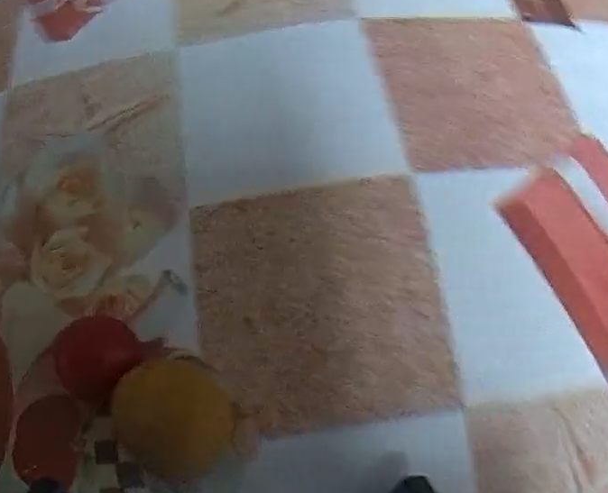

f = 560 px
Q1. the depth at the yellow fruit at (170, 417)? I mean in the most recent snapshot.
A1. Depth: 111 mm.

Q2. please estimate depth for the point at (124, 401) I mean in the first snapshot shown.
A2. The point at (124, 401) sits about 114 mm away.

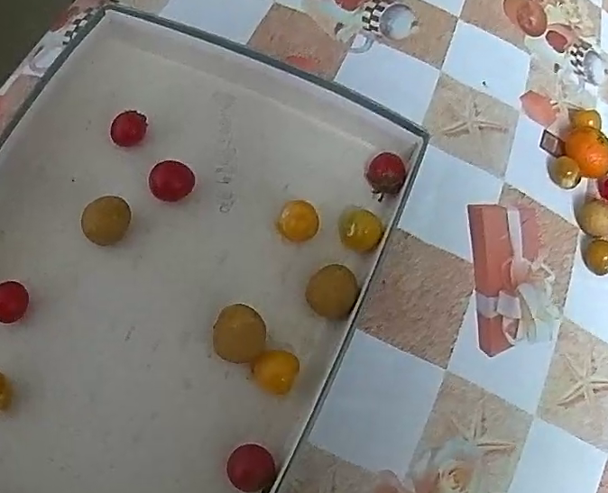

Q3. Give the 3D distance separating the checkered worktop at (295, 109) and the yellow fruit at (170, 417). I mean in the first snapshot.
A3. I get 101 mm.

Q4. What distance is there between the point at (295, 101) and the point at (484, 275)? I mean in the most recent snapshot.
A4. Just about 152 mm.

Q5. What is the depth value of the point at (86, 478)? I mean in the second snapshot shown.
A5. 242 mm or so.

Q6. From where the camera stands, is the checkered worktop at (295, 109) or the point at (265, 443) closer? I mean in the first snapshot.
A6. It's the point at (265, 443).

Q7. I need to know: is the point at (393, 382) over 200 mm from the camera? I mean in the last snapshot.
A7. Yep

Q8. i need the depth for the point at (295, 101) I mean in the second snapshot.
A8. Somewhere near 330 mm.

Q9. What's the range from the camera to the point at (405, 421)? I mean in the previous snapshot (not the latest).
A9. Roughly 129 mm from the viewpoint.

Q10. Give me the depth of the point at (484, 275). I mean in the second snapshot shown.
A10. About 321 mm from the camera.

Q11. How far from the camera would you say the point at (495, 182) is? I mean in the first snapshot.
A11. 157 mm from the camera.

